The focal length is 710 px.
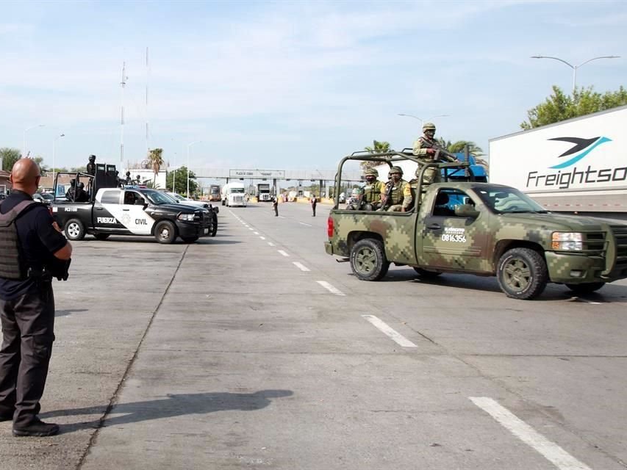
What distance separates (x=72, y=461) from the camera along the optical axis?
4076 millimetres

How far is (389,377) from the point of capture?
20.1ft

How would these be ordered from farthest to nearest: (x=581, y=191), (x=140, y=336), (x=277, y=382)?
(x=581, y=191), (x=140, y=336), (x=277, y=382)

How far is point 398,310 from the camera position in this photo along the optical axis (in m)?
9.73

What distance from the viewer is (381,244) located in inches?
499

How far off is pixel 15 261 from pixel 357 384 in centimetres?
290

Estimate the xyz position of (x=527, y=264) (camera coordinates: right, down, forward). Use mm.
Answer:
(3091, 431, 10381)

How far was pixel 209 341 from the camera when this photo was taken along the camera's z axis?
24.5 ft

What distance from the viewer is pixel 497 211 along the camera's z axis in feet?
36.1

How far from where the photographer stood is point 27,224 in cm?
434

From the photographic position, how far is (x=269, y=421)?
4.89 meters

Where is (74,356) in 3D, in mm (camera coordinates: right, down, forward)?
(-2243, 1142, 6661)

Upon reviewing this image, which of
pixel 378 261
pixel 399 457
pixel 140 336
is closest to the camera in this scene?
pixel 399 457

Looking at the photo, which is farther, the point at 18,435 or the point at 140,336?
the point at 140,336

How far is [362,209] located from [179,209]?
31.8 feet

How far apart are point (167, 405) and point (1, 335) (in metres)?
3.22

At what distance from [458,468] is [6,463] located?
257cm

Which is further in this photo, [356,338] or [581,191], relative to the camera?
[581,191]

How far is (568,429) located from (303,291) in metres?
6.93

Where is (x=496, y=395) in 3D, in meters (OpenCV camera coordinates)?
(1.44, 1.26, 5.64)

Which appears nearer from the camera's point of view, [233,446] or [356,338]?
[233,446]

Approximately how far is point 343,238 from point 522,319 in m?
4.83

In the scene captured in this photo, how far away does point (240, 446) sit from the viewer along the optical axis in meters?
4.40
